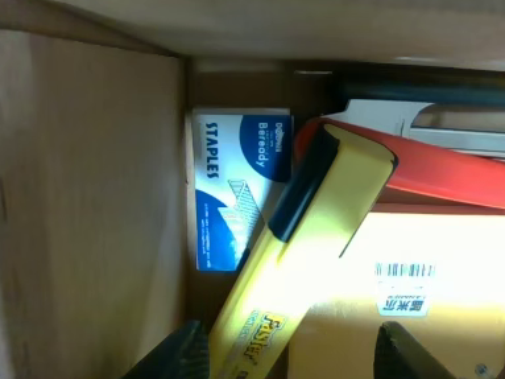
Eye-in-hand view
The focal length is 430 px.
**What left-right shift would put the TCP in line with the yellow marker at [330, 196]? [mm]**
12 right

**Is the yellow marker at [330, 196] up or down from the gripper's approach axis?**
up

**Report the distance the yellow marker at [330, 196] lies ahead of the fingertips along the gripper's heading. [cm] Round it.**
3

